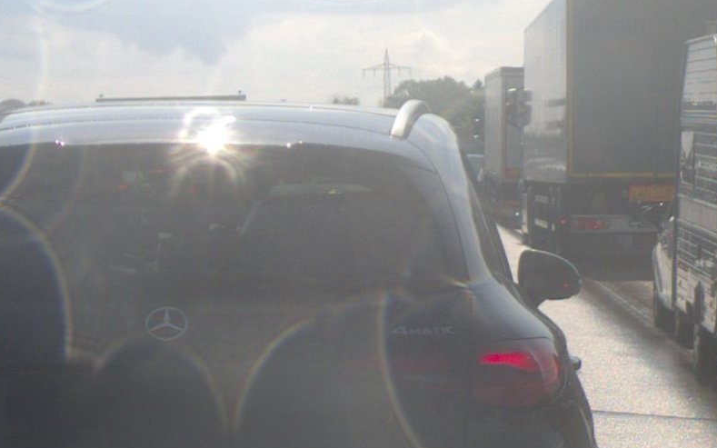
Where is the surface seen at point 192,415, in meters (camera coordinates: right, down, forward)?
(-0.34, 0.39, 6.30)

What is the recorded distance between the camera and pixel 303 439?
20.8 feet

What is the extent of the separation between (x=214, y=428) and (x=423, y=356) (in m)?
0.45

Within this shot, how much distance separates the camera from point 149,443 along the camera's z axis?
6.43 meters

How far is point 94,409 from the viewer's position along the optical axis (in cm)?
631

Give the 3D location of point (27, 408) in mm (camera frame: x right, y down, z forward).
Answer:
(-676, 375, 6352)

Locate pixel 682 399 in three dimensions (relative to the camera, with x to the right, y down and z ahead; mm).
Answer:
(2094, 1123, 20151)

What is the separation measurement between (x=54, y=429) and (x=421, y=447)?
749 mm

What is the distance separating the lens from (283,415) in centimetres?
632

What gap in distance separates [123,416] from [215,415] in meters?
0.19

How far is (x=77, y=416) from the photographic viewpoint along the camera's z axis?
630 cm

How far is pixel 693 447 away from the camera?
16.8 meters

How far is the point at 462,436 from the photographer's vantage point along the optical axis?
623cm

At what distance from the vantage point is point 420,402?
635 centimetres

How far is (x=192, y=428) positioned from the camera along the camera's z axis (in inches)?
248
